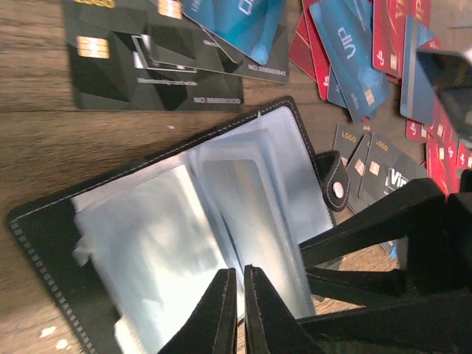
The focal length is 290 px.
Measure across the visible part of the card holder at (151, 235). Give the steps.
Real size ≈ 16.2 cm
Opposite edges: (57, 305), (348, 184)
Size in pixels = √((348 - 57)² + (305 - 184)²) = 315 px
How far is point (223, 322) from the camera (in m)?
0.06
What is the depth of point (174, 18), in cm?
14.1
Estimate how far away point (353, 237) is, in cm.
12.2
